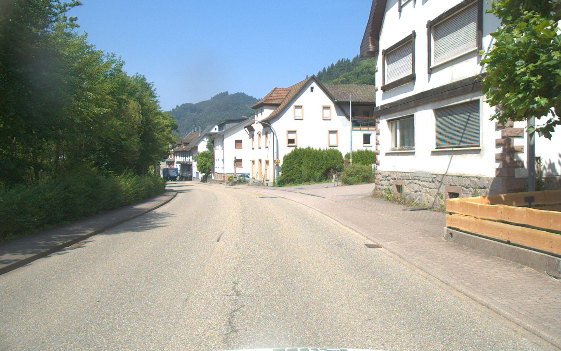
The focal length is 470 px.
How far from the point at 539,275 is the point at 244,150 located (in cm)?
7145

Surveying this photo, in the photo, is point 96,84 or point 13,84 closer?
point 13,84

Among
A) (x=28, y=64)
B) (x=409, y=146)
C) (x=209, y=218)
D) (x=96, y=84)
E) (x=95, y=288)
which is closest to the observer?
(x=95, y=288)

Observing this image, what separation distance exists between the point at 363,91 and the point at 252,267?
5253 cm

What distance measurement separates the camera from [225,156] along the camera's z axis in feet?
251

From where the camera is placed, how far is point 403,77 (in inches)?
733

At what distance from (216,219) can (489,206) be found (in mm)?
9292

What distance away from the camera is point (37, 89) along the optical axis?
12.9m

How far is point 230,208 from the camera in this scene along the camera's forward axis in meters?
20.1

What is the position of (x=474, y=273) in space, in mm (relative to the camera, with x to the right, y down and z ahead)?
(2831, 1434, 7034)

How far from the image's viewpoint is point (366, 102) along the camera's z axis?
183 ft

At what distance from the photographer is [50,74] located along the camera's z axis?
43.4ft

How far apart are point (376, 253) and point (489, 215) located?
7.12 ft

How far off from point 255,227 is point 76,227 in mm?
5208

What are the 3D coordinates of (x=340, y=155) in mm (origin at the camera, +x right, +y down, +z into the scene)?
(5837, -1726, 49888)

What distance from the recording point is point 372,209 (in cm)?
1753

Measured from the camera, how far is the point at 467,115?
14.6m

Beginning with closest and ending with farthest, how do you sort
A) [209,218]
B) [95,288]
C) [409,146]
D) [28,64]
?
[95,288]
[28,64]
[209,218]
[409,146]

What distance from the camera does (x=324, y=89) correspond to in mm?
54038

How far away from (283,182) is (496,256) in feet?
134

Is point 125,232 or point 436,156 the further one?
point 436,156

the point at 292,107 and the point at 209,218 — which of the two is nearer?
the point at 209,218

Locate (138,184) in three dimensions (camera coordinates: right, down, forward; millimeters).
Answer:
(-7860, 611, 25274)
